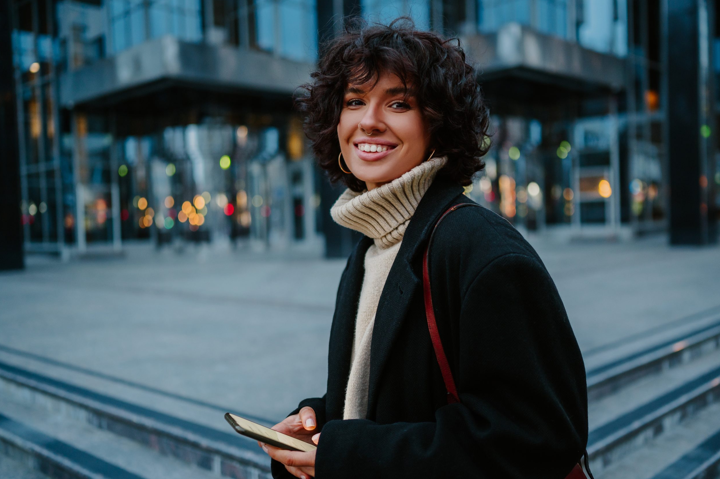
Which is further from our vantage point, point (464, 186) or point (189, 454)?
point (189, 454)

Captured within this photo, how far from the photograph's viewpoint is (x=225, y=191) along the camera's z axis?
799 inches

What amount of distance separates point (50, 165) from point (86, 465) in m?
18.7

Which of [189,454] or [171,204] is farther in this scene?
[171,204]

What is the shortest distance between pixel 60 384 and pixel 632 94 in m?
20.6

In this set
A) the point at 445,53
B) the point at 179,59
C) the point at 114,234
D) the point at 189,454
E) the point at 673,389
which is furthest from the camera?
the point at 114,234

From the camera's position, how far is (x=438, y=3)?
19980 millimetres

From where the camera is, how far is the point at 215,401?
3690 millimetres

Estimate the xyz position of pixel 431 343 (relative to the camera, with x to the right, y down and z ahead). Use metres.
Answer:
(0.16, 0.23, 1.21)

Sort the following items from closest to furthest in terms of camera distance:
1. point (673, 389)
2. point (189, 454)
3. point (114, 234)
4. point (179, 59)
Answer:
point (189, 454), point (673, 389), point (179, 59), point (114, 234)

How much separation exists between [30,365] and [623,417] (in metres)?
4.45

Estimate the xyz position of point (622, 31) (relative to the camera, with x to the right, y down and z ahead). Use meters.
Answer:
(9.33, -7.39, 19.85)

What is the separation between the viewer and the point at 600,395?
379 centimetres

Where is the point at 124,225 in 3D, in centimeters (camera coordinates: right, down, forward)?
(-846, -50, 1997)

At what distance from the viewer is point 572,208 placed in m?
20.8

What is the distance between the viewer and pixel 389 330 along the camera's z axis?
1214mm

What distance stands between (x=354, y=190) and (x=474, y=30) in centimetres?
1930

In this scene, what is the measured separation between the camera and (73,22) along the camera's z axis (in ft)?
60.3

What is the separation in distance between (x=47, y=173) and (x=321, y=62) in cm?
2067

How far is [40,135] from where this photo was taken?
63.1 feet

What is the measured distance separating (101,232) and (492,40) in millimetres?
14173

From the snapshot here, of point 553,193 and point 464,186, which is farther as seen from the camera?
point 553,193

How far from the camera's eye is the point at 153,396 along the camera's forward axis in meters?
3.73
